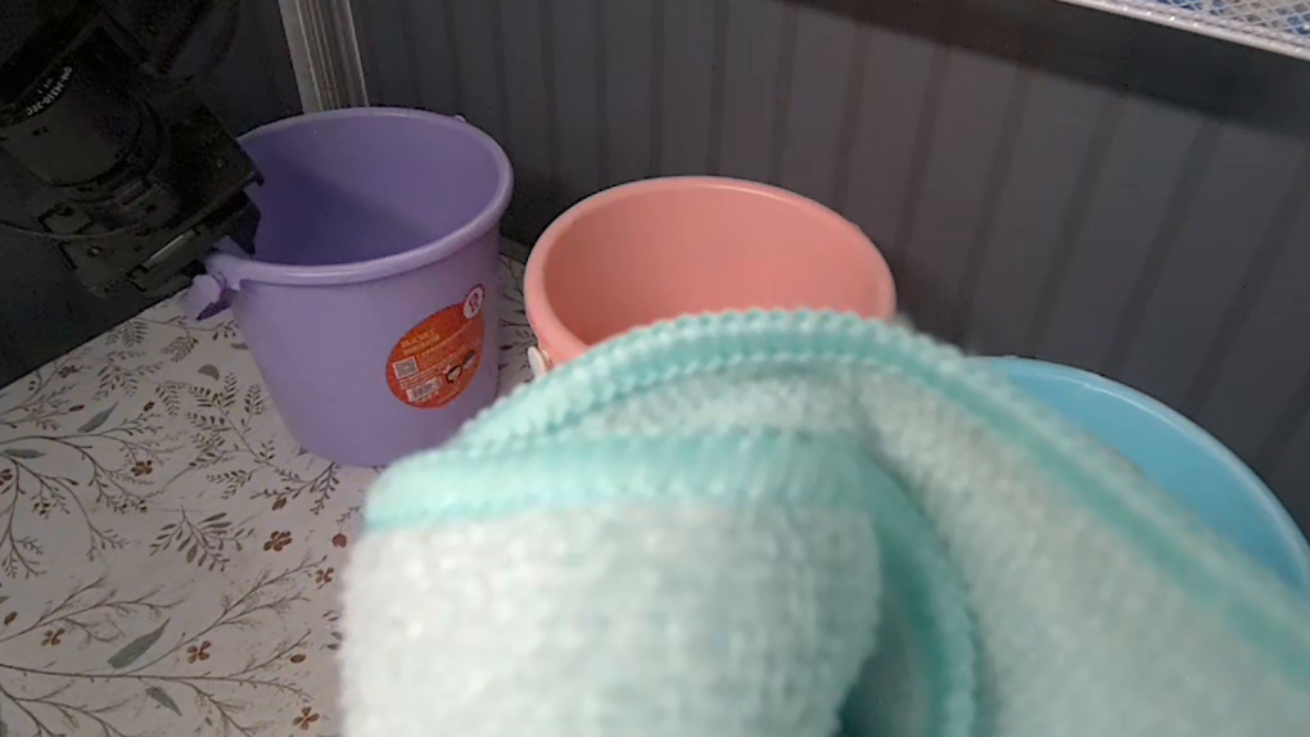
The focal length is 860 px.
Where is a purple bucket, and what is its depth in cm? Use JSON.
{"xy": [364, 292], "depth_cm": 51.1}
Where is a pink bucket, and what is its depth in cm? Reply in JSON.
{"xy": [663, 248], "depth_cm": 61.6}
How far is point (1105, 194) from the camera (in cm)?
57.8
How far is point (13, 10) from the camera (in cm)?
33.0
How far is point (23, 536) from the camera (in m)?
0.56
